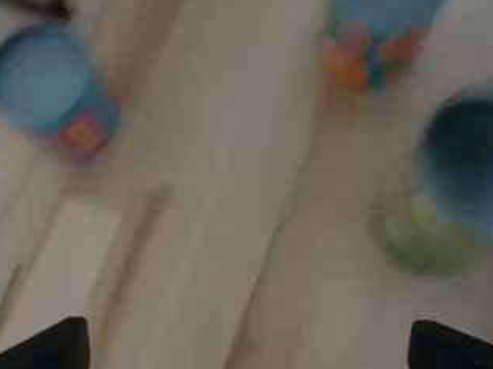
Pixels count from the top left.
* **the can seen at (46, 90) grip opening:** 5.5 cm
